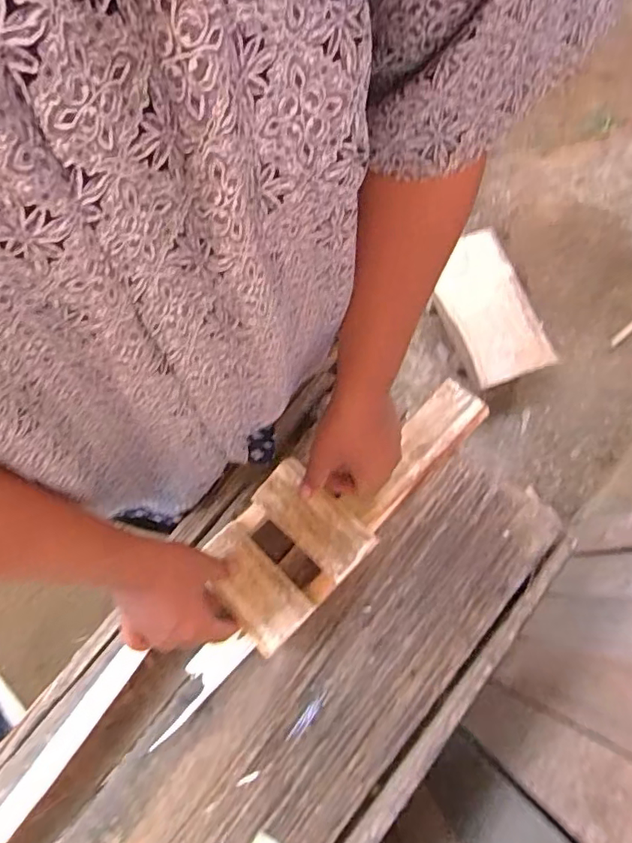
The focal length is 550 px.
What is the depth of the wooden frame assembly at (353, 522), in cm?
57.9
